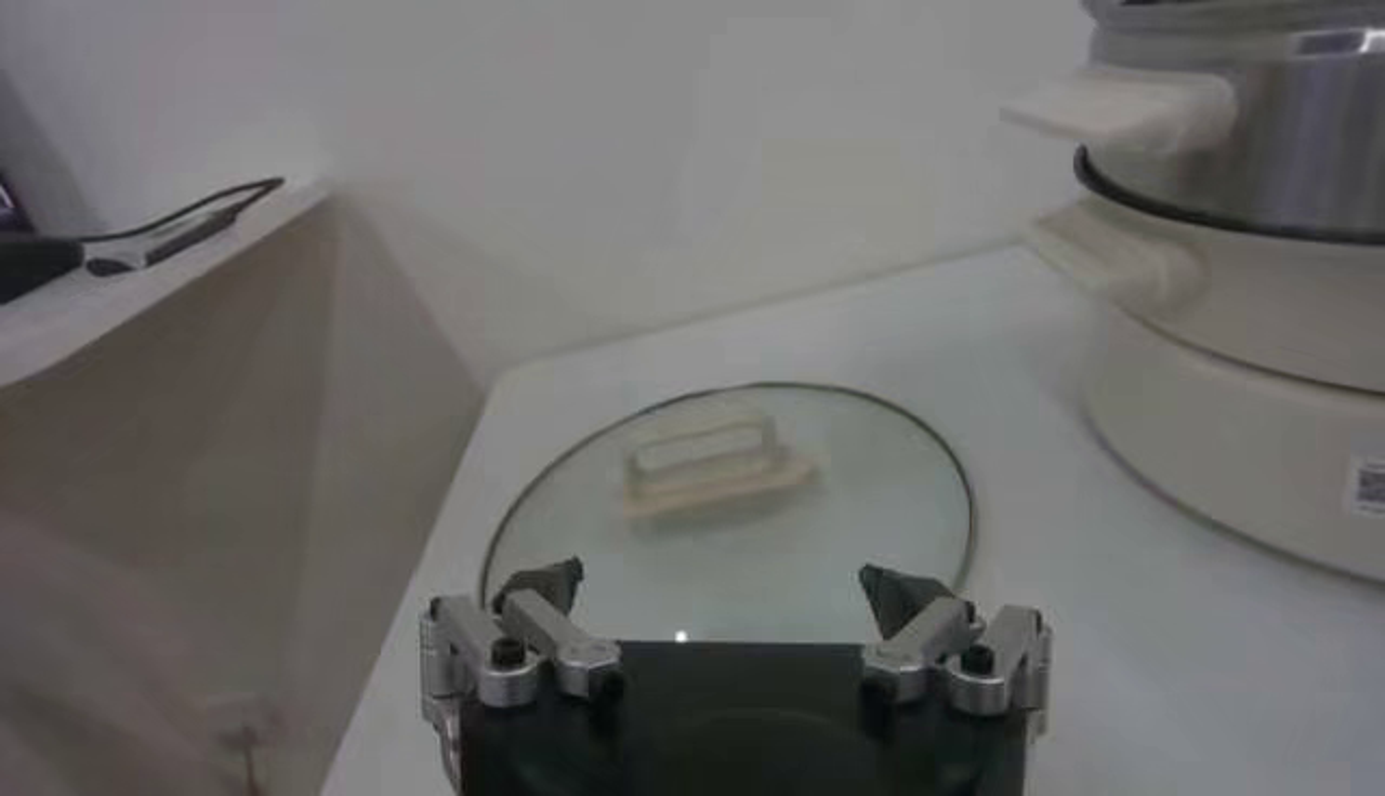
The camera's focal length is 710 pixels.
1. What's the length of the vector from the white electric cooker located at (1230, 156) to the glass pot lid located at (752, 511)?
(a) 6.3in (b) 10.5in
b
